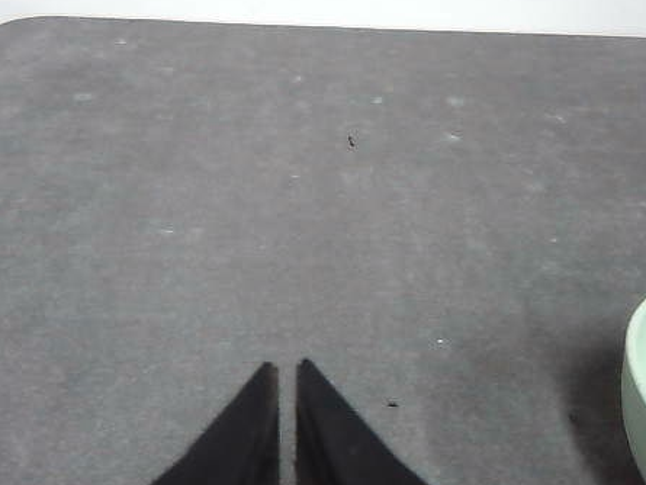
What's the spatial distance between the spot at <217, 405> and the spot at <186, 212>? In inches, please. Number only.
6
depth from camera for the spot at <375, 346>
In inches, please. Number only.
12
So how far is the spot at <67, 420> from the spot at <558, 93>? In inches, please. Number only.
19
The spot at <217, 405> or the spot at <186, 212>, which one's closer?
spot at <217, 405>
